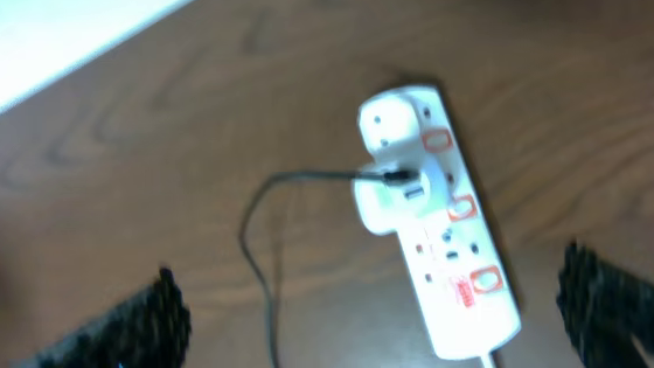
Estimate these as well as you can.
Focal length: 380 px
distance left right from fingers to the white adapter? 4.7 cm right
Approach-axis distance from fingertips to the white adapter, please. 15.0 cm
